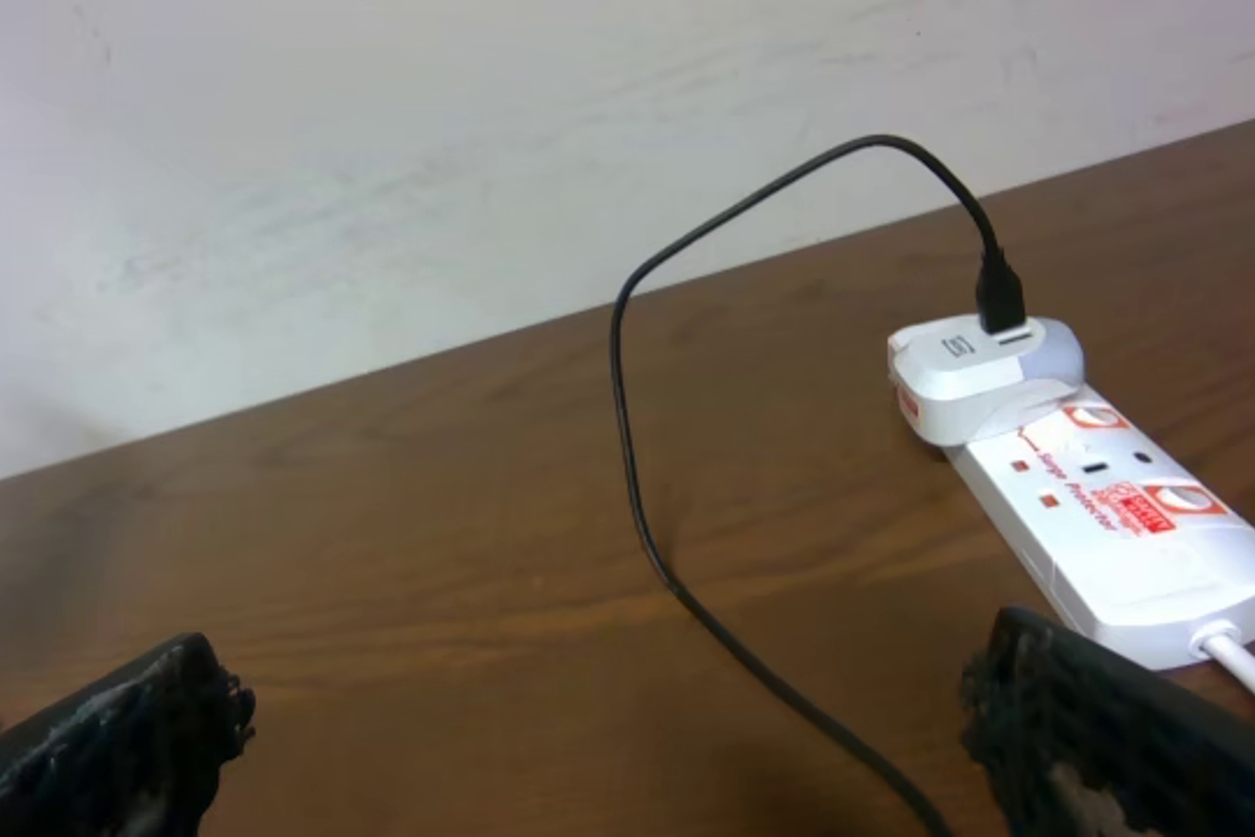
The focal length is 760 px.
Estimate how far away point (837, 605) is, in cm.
29.5
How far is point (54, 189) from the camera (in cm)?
57.1
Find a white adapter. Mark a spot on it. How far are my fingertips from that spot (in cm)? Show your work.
Where the fingertips would meet: at (581, 691), depth: about 9.5 cm
White adapter: at (979, 382), depth: about 30.1 cm
Forward = object depth - fingertip depth = 30.1 - 9.5 = 20.6 cm
Right of the fingertips: about 15.9 cm
Down from the fingertips: about -4.7 cm
Straight-line distance = sqrt(forward^2 + right^2 + down^2) = sqrt(20.6^2 + 15.9^2 + (-4.7)^2) = 26.4 cm
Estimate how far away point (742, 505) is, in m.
0.36
